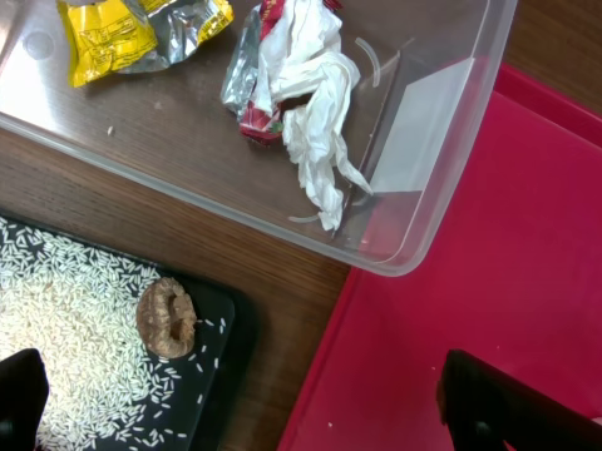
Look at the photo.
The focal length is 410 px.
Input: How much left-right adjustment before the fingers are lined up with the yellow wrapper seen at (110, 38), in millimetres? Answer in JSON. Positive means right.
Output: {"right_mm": -84}
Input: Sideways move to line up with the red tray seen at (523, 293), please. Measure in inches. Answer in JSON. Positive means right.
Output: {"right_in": 8.7}
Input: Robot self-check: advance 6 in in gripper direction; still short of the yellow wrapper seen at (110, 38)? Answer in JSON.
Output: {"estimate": true}
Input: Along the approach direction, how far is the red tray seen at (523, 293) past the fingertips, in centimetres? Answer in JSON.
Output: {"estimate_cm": 19.6}
